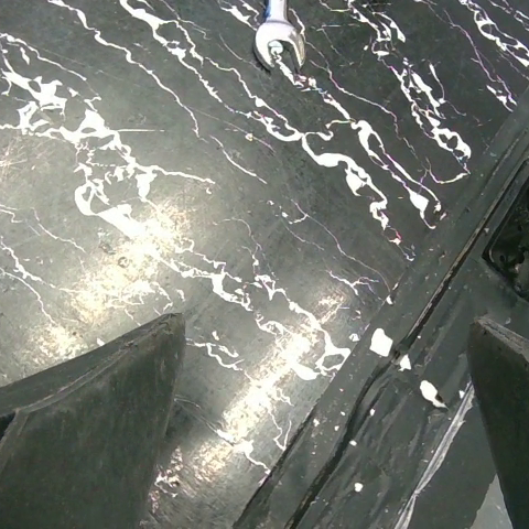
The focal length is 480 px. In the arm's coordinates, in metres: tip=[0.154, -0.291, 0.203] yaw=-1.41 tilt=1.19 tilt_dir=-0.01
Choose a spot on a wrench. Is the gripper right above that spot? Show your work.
Wrench: pixel (277, 32)
Where the gripper would land: (215, 368)
Error right in the image ≈ 0.028 m
Error up in the image ≈ 0.269 m
Image right, in the arm's axes = (cos(yaw), sin(yaw)) = (cos(-1.41), sin(-1.41)) = (0.160, -0.987)
Image up, in the arm's axes = (-sin(yaw), cos(yaw)) = (0.987, 0.160)
Move = error right × image right + error up × image up = 0.028 × (0.160, -0.987) + 0.269 × (0.987, 0.160) = (0.270, 0.015) m
Goal = tip + move = (0.154, -0.291) + (0.270, 0.015) = (0.424, -0.276) m
Distance to move = √(0.270² + 0.015²) = 0.270 m
Lined up (within 0.02 m)? 0.270 ≥ 0.02, so no
